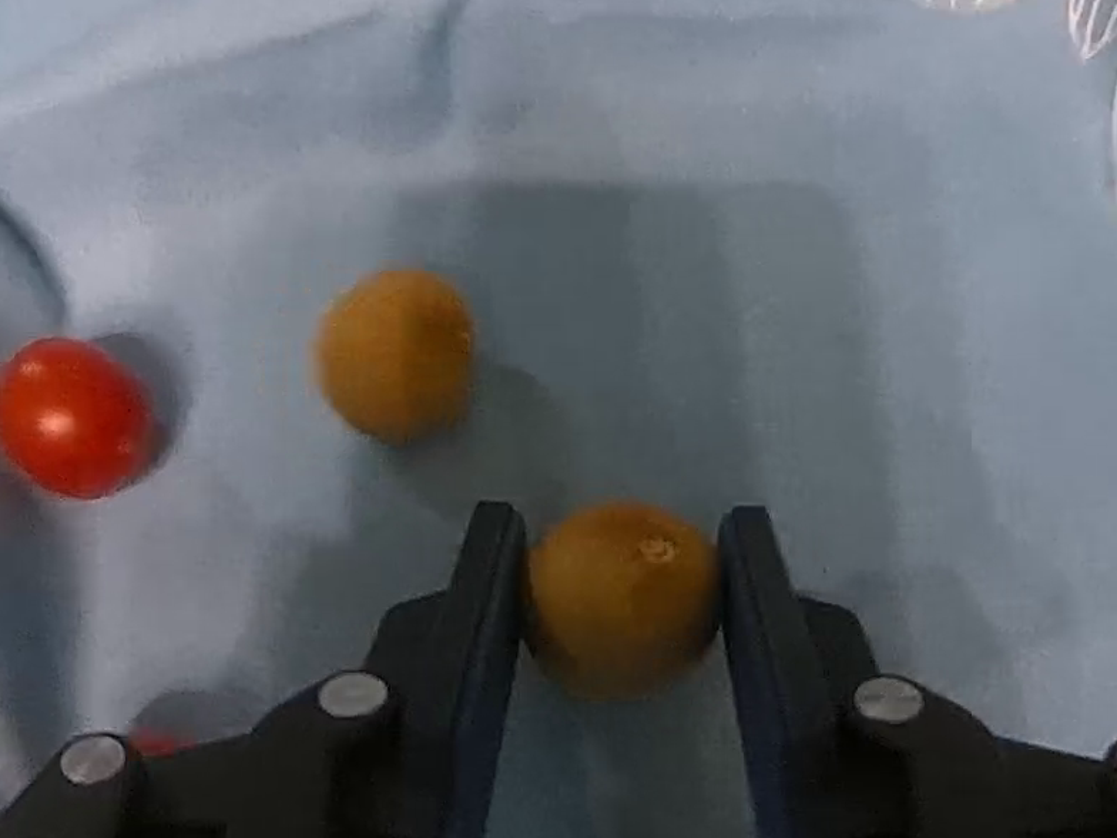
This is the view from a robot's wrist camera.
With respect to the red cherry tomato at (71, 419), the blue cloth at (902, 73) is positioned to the right in the frame.
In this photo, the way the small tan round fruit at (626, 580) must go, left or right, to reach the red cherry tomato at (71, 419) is left.
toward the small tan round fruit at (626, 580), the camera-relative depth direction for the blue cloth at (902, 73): closer
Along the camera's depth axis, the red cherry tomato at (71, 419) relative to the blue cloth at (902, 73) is closer.
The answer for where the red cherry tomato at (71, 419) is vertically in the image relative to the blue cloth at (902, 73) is down.
